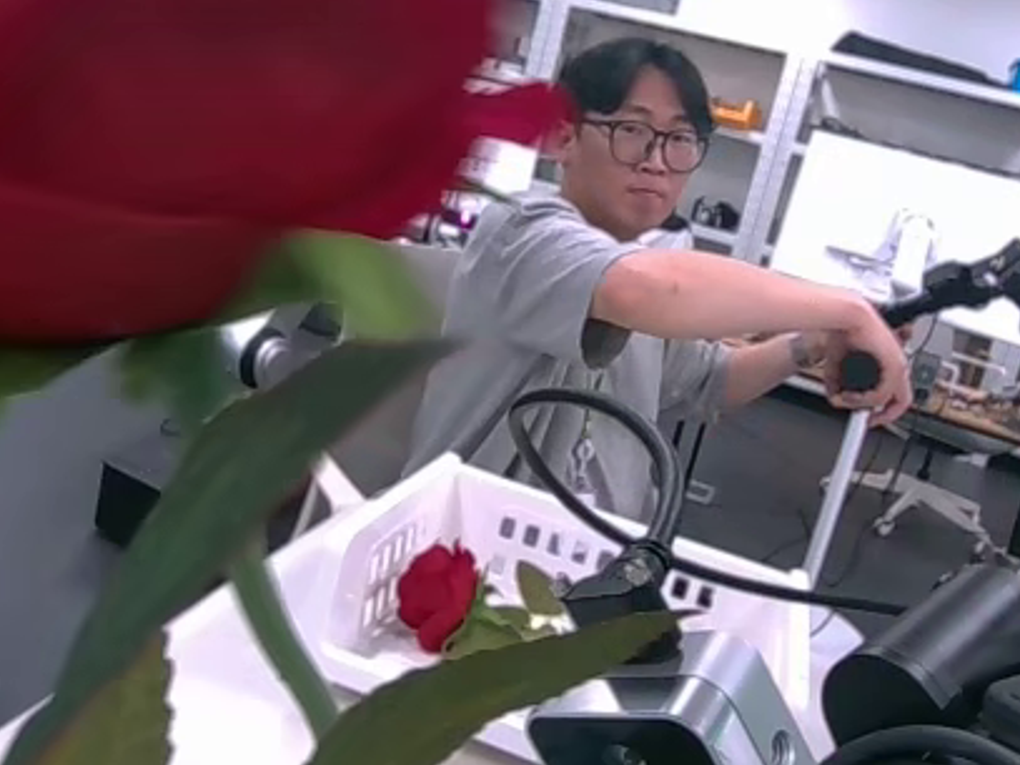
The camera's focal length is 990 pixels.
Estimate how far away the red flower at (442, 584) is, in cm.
82.3
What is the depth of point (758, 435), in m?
4.566
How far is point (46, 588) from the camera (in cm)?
212.2
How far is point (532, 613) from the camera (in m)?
0.831
